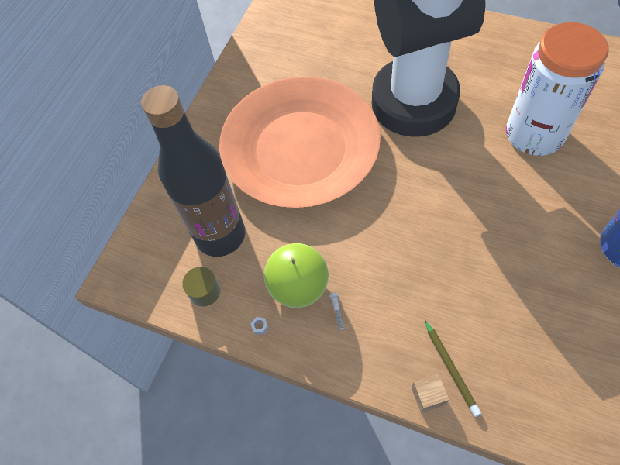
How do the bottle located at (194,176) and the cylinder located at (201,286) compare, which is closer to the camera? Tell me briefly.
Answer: Should be the bottle.
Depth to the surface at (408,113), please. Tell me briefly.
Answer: Roughly 26.8 inches.
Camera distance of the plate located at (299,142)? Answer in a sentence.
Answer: It's 27.9 inches away.
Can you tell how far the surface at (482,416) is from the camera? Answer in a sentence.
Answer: It's about 21.6 inches away.
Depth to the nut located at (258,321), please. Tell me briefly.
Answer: Roughly 23.7 inches.
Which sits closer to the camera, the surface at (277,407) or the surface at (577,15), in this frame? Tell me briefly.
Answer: Going with the surface at (277,407).
